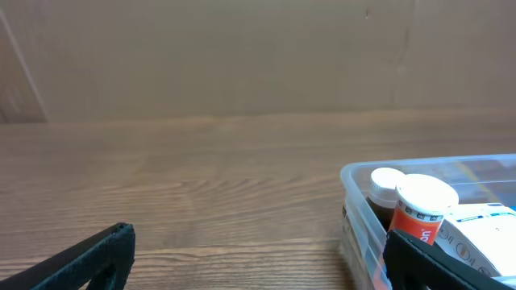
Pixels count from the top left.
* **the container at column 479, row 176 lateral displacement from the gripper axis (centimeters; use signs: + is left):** -23.9
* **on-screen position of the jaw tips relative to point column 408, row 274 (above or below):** above
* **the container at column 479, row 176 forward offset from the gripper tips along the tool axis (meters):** 0.168
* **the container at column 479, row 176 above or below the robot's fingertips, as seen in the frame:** above
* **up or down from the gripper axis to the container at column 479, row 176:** down
